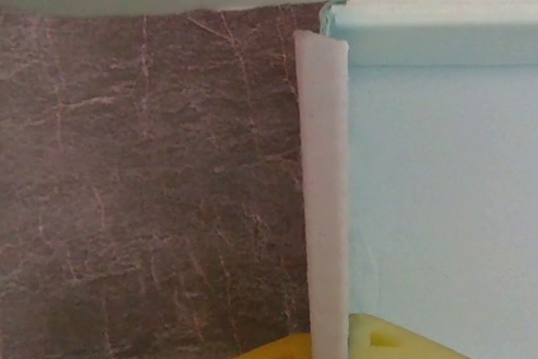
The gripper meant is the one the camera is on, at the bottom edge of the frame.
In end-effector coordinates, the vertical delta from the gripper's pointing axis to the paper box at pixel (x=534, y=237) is 0.007 m up.
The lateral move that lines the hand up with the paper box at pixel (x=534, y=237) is 0.046 m right.
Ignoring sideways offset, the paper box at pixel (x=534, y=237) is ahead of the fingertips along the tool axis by 0.025 m.
